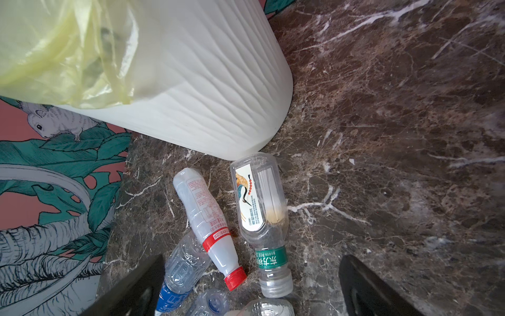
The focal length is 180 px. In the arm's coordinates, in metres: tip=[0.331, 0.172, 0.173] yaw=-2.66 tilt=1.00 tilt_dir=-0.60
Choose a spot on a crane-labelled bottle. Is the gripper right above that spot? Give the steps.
Crane-labelled bottle: pixel (251, 197)
Spot straight below the gripper: (328, 250)
Offset right in the picture: about -0.067 m
Offset up in the picture: about 0.056 m
Picture right, in the arm's axes = (cos(yaw), sin(yaw)) = (cos(-2.66), sin(-2.66)) = (-0.886, -0.463)
Picture up, in the arm's axes = (-sin(yaw), cos(yaw)) = (0.463, -0.886)
Move = offset right * picture right + offset up * picture up = -0.067 * (-0.886, -0.463) + 0.056 * (0.463, -0.886) = (0.085, -0.019) m
New position = tip + move = (0.331, 0.172) + (0.085, -0.019) = (0.416, 0.153) m
Length of the move = sqrt(0.085^2 + (-0.019)^2) = 0.087 m
Lined up (within 0.02 m)? 0.087 >= 0.02, so no
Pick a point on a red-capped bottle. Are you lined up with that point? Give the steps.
Red-capped bottle: pixel (207, 224)
Spot straight below the gripper: (328, 250)
Offset right in the picture: about -0.160 m
Offset up in the picture: about 0.030 m
Picture right, in the arm's axes = (cos(yaw), sin(yaw)) = (cos(-2.66), sin(-2.66)) = (-0.886, -0.463)
Picture up, in the arm's axes = (-sin(yaw), cos(yaw)) = (0.463, -0.886)
Move = offset right * picture right + offset up * picture up = -0.160 * (-0.886, -0.463) + 0.030 * (0.463, -0.886) = (0.156, 0.048) m
New position = tip + move = (0.331, 0.172) + (0.156, 0.048) = (0.487, 0.220) m
Length of the move = sqrt(0.156^2 + 0.048^2) = 0.163 m
Lined up (within 0.02 m)? 0.163 >= 0.02, so no
